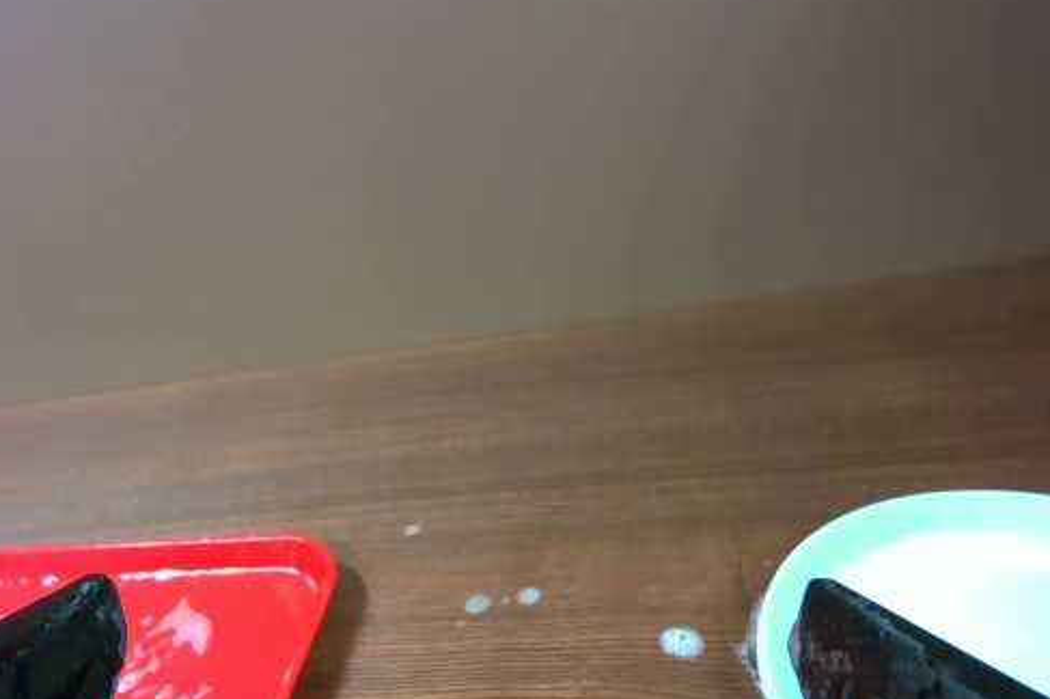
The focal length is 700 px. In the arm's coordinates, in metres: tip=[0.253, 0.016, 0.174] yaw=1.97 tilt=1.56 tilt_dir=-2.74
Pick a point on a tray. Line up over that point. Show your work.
Tray: at (223, 594)
Spot straight below the gripper: below the picture
Gap right in the picture ≈ -0.171 m
Gap up in the picture ≈ 0.220 m
Picture right, in the arm's axes = (cos(yaw), sin(yaw)) = (cos(1.97), sin(1.97)) = (-0.389, 0.921)
Picture up, in the arm's axes = (-sin(yaw), cos(yaw)) = (-0.921, -0.389)
Move = gap right × picture right + gap up × picture up = -0.171 × (-0.389, 0.921) + 0.220 × (-0.921, -0.389) = (-0.136, -0.243) m
Target = tip + move = (0.253, 0.016) + (-0.136, -0.243) = (0.117, -0.227) m
Distance to move = √((-0.136)² + (-0.243)²) = 0.278 m
Lined up before moving (within 0.02 m)? 0.278 ≥ 0.02, so no
